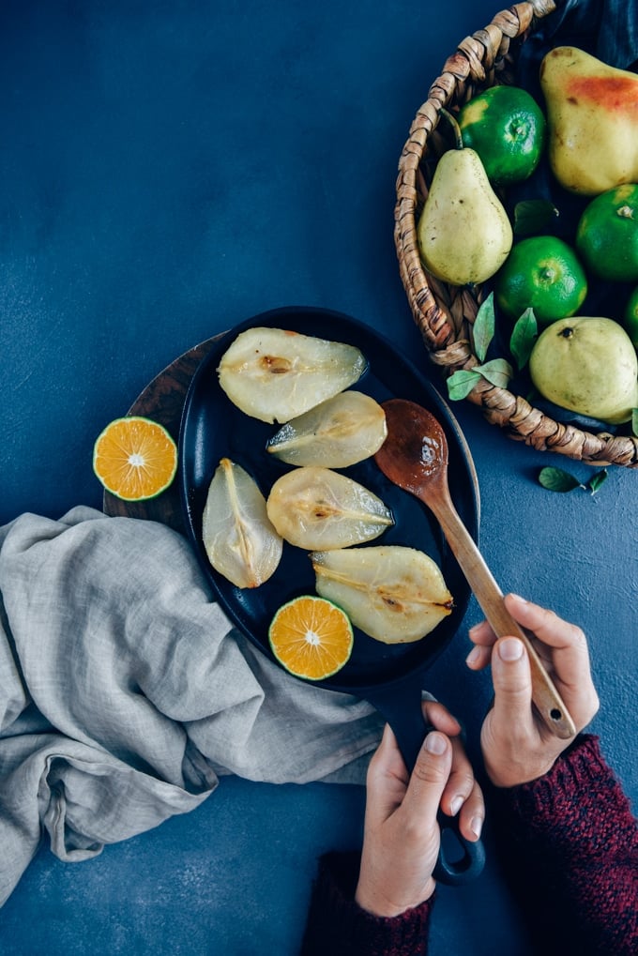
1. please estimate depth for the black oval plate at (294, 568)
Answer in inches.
about 30.6 in
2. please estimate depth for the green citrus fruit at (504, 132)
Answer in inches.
about 29.1 in
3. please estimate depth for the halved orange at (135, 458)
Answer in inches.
about 30.3 in
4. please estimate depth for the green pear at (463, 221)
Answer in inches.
about 28.6 in
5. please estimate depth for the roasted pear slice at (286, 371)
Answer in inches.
about 29.4 in
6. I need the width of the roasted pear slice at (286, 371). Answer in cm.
about 6.0 cm
